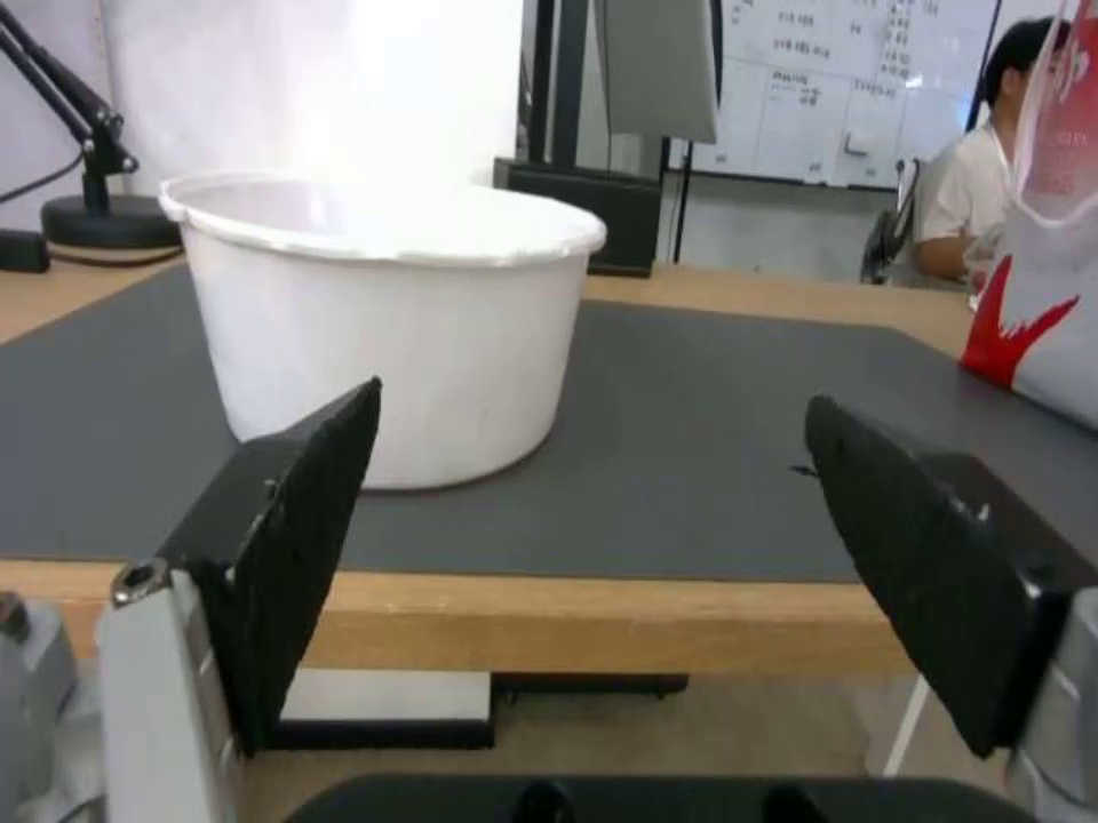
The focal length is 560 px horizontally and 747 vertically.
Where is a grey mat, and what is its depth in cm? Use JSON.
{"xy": [686, 434], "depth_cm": 35.9}
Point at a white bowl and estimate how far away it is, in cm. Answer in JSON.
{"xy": [390, 320], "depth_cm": 23.1}
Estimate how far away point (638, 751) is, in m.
1.22
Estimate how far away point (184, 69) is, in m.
0.74
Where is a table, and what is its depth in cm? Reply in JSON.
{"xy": [596, 622], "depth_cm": 23.3}
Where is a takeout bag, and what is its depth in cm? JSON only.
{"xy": [1047, 287], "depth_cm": 44.1}
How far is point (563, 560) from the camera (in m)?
0.25
